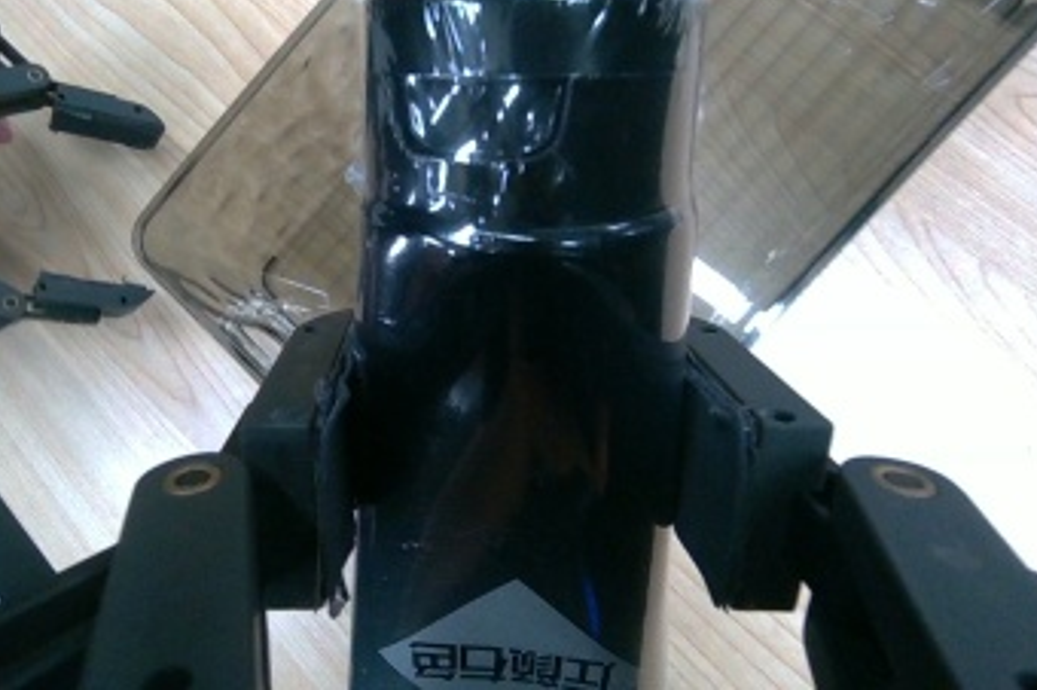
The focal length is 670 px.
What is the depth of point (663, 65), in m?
0.065
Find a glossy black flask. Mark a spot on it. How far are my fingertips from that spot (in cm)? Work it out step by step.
Where the fingertips would meet: at (499, 361), depth: about 11.2 cm
Glossy black flask: at (535, 77), depth: about 6.2 cm
Ahead = object depth - fingertip depth = 6.2 - 11.2 = -5.0 cm
Right of the fingertips: about -0.1 cm
Down from the fingertips: about -3.0 cm
Straight-line distance = sqrt(ahead^2 + right^2 + down^2) = sqrt((-5.0)^2 + (-0.1)^2 + (-3.0)^2) = 5.8 cm
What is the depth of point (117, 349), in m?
0.288
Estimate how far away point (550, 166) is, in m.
0.065
